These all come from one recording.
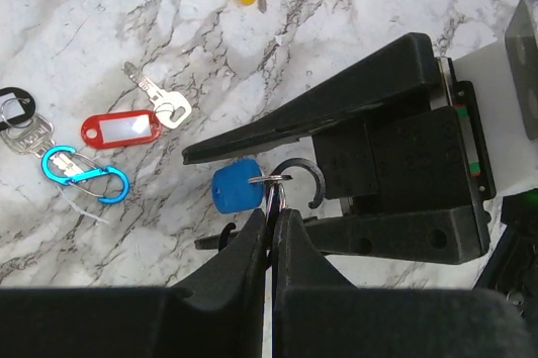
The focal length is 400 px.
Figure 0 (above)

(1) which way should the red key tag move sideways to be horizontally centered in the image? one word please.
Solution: right
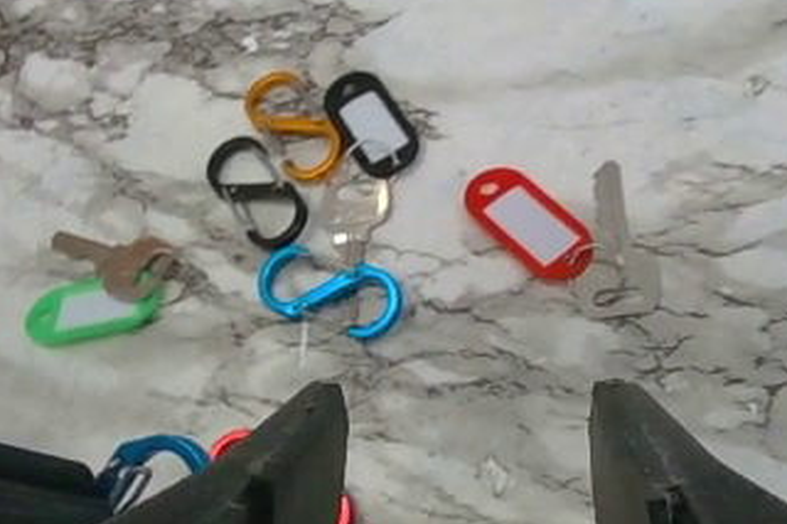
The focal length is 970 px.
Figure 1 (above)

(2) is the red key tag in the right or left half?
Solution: right
